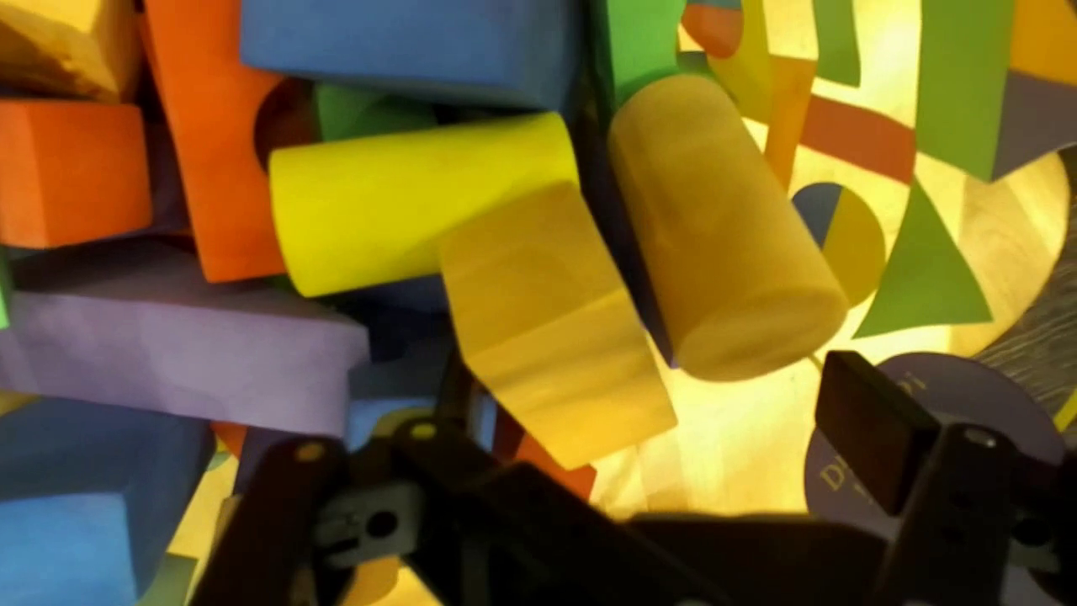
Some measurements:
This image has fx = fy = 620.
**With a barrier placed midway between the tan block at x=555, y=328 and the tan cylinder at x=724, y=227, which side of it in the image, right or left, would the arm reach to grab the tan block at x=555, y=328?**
left

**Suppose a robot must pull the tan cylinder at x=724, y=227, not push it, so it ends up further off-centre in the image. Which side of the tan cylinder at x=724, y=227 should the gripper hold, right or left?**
right

